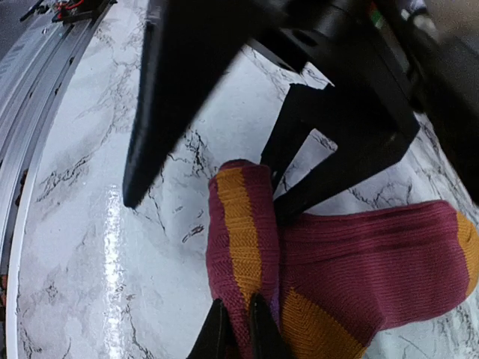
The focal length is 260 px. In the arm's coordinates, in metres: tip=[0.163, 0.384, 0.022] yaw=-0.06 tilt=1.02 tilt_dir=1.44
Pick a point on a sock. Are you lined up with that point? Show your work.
Sock: at (341, 278)
Where the gripper would land if lowered straight down: (236, 308)
Offset right in the picture ≈ 0.053 m
Offset up in the picture ≈ 0.012 m
Picture right, in the arm's axes = (cos(yaw), sin(yaw)) = (cos(-0.06), sin(-0.06)) = (0.998, -0.060)
Picture up, in the arm's axes = (-sin(yaw), cos(yaw)) = (0.060, 0.998)
Move = offset right × picture right + offset up × picture up = 0.053 × (0.998, -0.060) + 0.012 × (0.060, 0.998) = (0.054, 0.009) m
Target = tip + move = (0.163, 0.384) + (0.054, 0.009) = (0.217, 0.393) m
Distance to move = √(0.054² + 0.009²) = 0.055 m
Lined up (within 0.02 m)? 0.055 ≥ 0.02, so no
